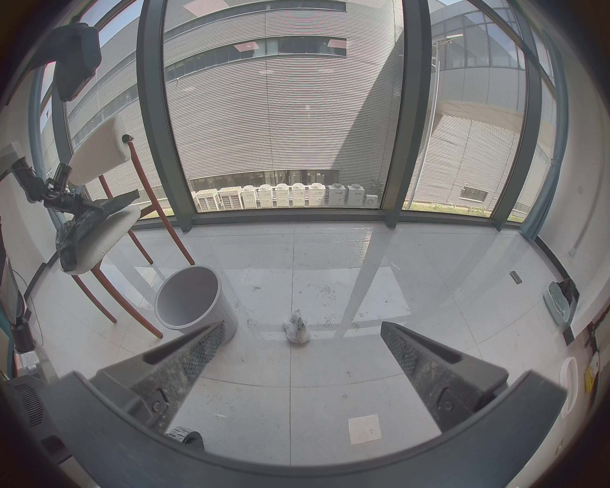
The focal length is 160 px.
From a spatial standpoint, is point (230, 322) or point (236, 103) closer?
point (230, 322)

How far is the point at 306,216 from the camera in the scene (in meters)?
1.092

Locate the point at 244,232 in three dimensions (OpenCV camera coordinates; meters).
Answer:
(-0.395, -0.085, 1.026)

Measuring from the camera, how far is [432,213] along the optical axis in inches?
44.68

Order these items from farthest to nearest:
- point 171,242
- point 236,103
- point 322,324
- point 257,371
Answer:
1. point 171,242
2. point 236,103
3. point 322,324
4. point 257,371

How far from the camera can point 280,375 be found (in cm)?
44.8

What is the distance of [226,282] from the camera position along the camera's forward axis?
73.2 centimetres

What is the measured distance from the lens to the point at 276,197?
109.2cm

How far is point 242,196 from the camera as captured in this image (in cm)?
107.6

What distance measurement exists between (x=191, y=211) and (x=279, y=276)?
0.884 meters

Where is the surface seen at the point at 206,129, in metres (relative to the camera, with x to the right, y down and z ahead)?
(-0.605, -0.707, 0.779)

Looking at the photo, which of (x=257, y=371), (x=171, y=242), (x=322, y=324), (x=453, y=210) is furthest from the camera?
(x=453, y=210)

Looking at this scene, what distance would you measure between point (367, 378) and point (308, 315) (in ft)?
1.031

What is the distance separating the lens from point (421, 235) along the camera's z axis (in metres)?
0.988

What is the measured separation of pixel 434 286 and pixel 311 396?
2.409 feet

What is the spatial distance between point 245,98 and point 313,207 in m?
0.812

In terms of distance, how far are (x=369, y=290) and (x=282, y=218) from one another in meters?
0.711

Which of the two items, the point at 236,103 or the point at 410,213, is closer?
the point at 236,103

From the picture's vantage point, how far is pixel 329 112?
763 millimetres

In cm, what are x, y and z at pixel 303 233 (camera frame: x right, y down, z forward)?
(-1.3, -7.7, 101.2)

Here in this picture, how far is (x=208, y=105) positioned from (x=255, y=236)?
86.1 centimetres

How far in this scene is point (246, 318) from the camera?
60.0 centimetres

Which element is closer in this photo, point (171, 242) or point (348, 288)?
point (348, 288)
